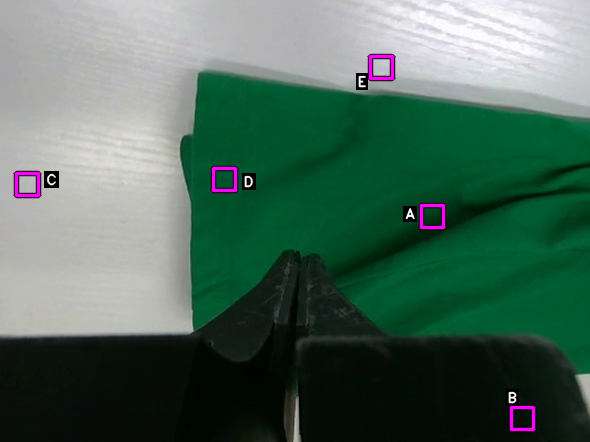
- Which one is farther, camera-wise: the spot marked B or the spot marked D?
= spot marked D
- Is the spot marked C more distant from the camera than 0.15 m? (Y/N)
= Y.
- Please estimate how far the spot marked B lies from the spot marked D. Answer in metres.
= 0.175
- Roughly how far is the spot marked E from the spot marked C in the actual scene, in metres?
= 0.170
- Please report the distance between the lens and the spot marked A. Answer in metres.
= 0.223
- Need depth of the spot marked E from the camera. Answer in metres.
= 0.198
